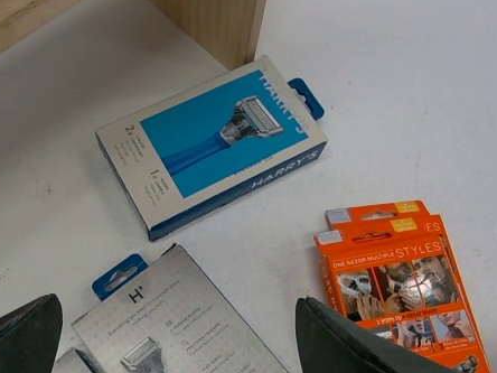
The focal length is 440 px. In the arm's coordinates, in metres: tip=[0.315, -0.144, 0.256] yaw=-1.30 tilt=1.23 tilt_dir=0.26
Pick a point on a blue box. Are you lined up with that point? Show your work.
Blue box: pixel (217, 141)
Going straight down, the gripper lands at: (182, 365)
Offset right in the image ≈ 0.029 m
Offset up in the image ≈ 0.202 m
Image right, in the arm's axes = (cos(yaw), sin(yaw)) = (cos(-1.30), sin(-1.30)) = (0.267, -0.964)
Image up, in the arm's axes = (-sin(yaw), cos(yaw)) = (0.964, 0.267)
Move = offset right × image right + offset up × image up = 0.029 × (0.267, -0.964) + 0.202 × (0.964, 0.267) = (0.202, 0.026) m
Goal = tip + move = (0.315, -0.144) + (0.202, 0.026) = (0.517, -0.118) m
Length of the move = √(0.202² + 0.026²) = 0.204 m
Lined up (within 0.02 m)? 0.204 ≥ 0.02, so no
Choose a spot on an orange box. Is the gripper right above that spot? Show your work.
Orange box: pixel (390, 270)
Going straight down, the gripper lands at: (182, 365)
Offset right in the image ≈ 0.167 m
Offset up in the image ≈ 0.074 m
Image right, in the arm's axes = (cos(yaw), sin(yaw)) = (cos(-1.30), sin(-1.30)) = (0.267, -0.964)
Image up, in the arm's axes = (-sin(yaw), cos(yaw)) = (0.964, 0.267)
Move = offset right × image right + offset up × image up = 0.167 × (0.267, -0.964) + 0.074 × (0.964, 0.267) = (0.116, -0.141) m
Goal = tip + move = (0.315, -0.144) + (0.116, -0.141) = (0.431, -0.285) m
Length of the move = √(0.116² + (-0.141)²) = 0.183 m
Lined up (within 0.02 m)? 0.183 ≥ 0.02, so no
